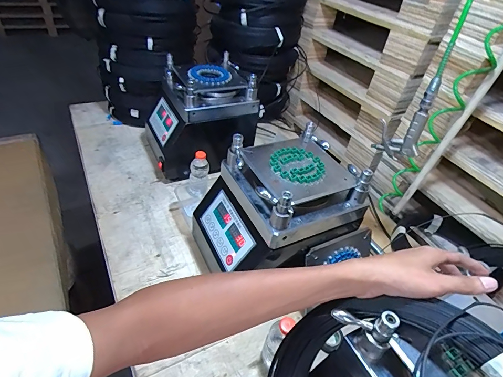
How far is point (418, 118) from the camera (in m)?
0.60
